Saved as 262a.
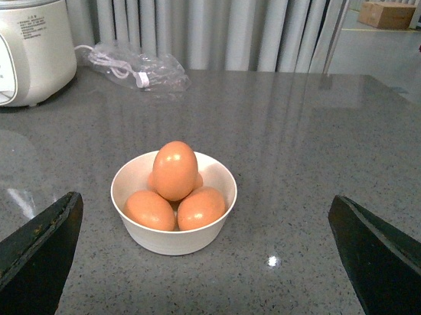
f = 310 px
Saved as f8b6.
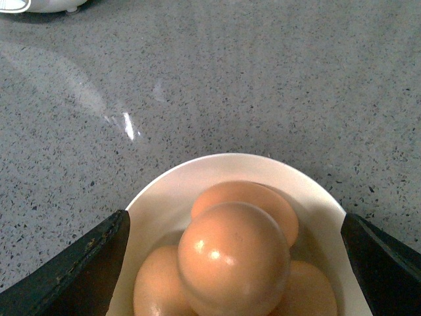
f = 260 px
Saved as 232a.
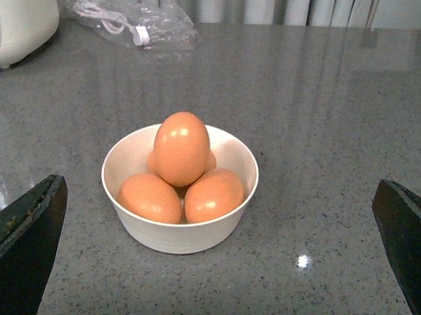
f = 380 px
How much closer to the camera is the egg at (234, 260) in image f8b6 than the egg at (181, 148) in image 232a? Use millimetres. 193 mm
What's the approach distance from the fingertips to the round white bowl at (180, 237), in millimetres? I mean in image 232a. about 100 mm
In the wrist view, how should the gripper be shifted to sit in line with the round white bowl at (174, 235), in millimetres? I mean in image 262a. 10 mm to the left; 123 mm down
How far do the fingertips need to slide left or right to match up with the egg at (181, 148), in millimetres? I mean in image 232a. 10 mm to the left
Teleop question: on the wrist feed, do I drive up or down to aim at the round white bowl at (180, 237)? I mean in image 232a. down
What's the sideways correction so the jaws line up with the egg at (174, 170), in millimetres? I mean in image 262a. 10 mm to the left
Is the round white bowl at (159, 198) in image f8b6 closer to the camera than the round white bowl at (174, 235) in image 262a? yep
